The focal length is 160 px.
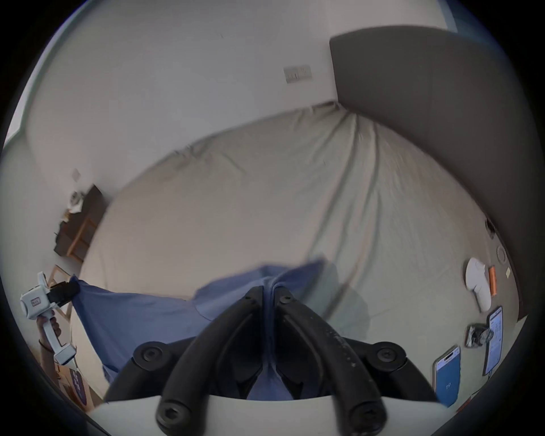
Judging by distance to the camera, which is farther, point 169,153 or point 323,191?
point 169,153

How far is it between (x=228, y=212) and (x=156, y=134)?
3.277ft

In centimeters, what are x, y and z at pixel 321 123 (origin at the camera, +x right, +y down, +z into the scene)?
(24.4, -47.5, 69.1)

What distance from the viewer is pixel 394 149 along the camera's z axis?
1.444 feet

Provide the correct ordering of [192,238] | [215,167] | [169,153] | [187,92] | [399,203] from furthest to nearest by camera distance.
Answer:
1. [169,153]
2. [187,92]
3. [215,167]
4. [192,238]
5. [399,203]

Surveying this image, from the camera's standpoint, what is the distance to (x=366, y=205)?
341 mm

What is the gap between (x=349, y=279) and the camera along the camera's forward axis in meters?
0.257

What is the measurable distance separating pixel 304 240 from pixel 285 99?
99.4 centimetres

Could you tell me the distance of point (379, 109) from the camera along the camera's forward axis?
542 mm

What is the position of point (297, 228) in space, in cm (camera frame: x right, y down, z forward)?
(5.6, 2.2, 35.5)

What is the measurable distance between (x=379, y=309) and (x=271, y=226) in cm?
28.6

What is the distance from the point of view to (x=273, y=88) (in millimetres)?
809

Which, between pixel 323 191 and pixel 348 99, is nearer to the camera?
pixel 323 191

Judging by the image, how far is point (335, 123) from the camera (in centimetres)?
65.6

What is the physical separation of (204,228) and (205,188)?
0.205 metres

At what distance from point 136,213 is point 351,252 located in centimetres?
95.7

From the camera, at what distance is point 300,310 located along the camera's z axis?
2.98 inches

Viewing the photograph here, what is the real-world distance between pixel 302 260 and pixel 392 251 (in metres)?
0.188

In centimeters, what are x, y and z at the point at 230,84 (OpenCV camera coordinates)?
(-25.9, -82.5, 74.7)

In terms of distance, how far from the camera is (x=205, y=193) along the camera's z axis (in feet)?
1.794

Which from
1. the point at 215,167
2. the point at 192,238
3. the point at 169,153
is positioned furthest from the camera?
the point at 169,153

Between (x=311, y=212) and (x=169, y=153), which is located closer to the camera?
(x=311, y=212)

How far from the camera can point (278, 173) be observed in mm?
500
